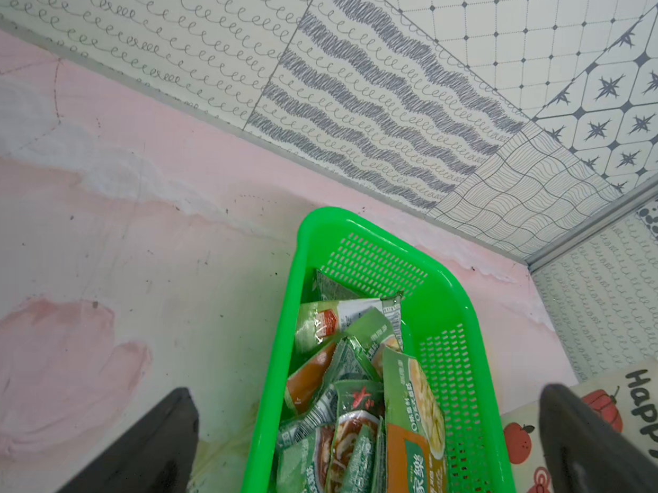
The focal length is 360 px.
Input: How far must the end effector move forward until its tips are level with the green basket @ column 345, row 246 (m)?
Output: ~0.314 m.
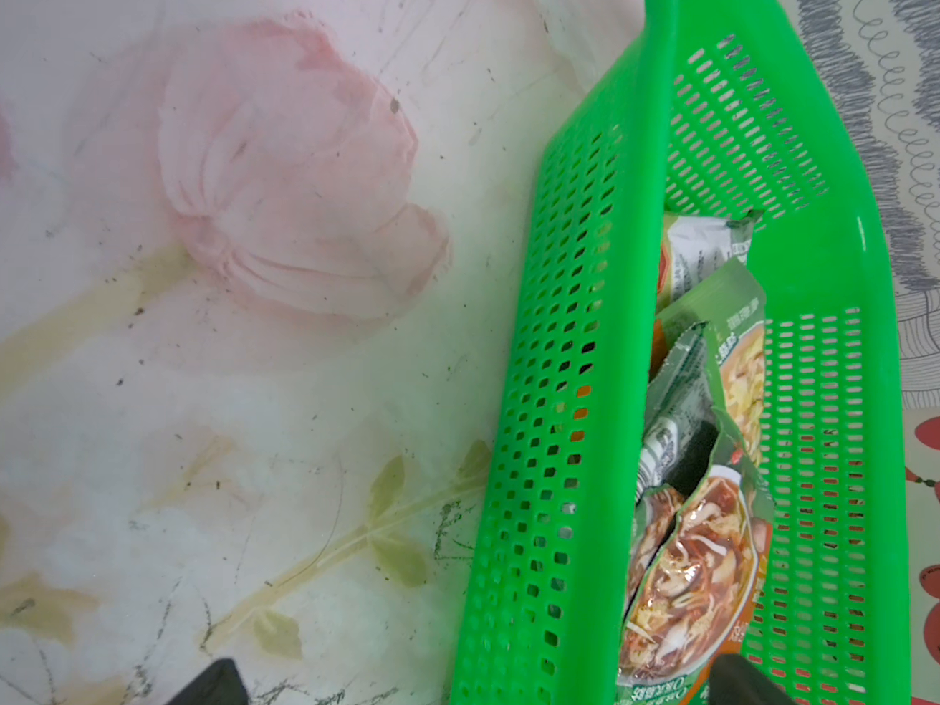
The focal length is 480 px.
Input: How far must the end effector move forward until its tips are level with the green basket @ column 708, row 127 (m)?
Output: ~0.234 m.
